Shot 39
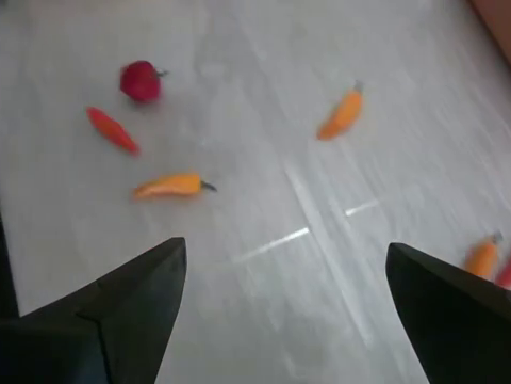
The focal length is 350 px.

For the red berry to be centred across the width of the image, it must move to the right.
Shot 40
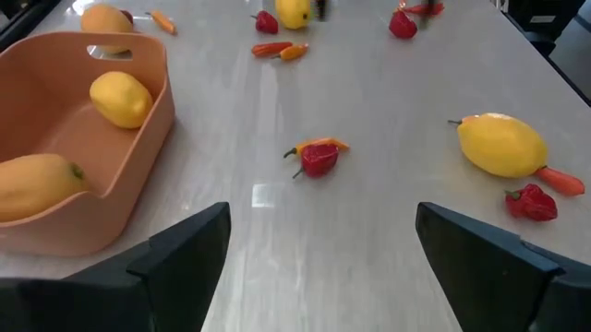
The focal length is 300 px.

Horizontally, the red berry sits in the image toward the right.
